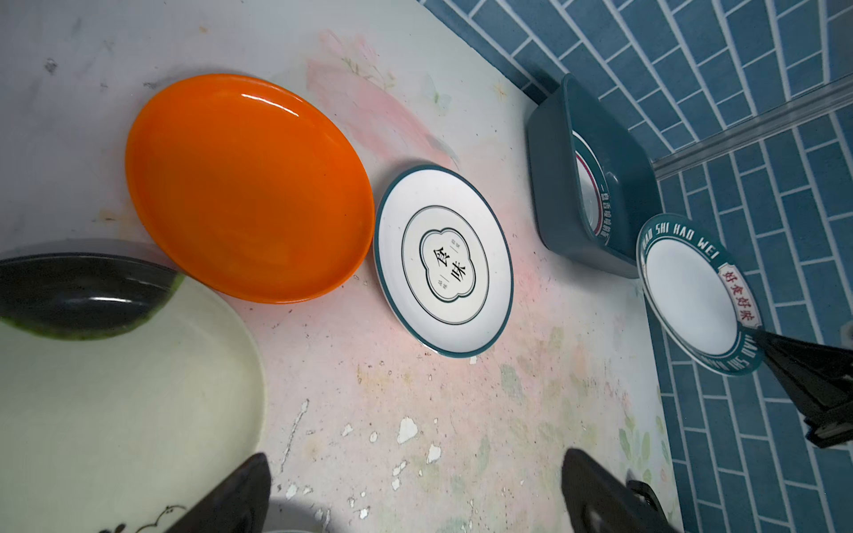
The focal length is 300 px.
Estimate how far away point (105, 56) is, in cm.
17.9
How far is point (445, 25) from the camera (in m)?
0.415
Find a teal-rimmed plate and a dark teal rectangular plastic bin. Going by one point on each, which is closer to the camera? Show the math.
Teal-rimmed plate: at (440, 241), depth ≈ 30.6 cm
Dark teal rectangular plastic bin: at (564, 234), depth ≈ 39.4 cm
Compare the depths: 30.6 < 39.4
Closer: teal-rimmed plate
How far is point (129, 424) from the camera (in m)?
0.156
